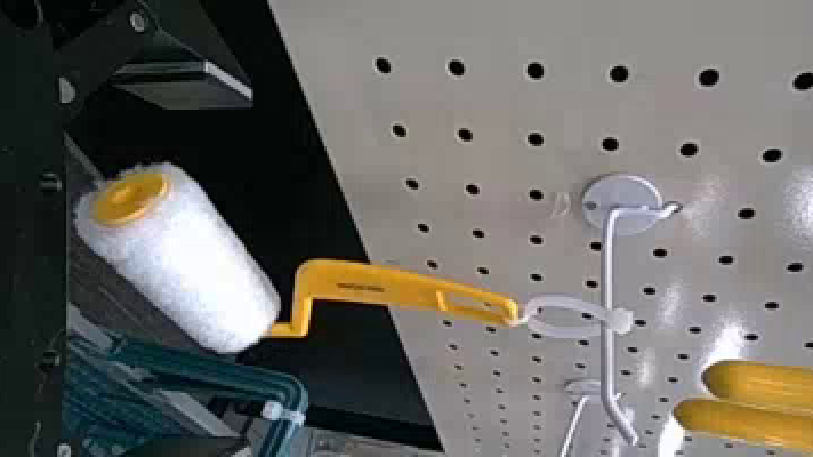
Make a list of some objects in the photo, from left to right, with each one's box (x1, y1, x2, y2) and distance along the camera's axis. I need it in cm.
1. yellow paint roller: [75, 165, 518, 352], 17.1 cm
2. white zip tie: [260, 400, 306, 425], 23.2 cm
3. yellow handle tool: [267, 260, 518, 338], 20.2 cm
4. white zip tie: [518, 295, 635, 338], 17.4 cm
5. metal pegboard hook: [582, 174, 681, 446], 20.8 cm

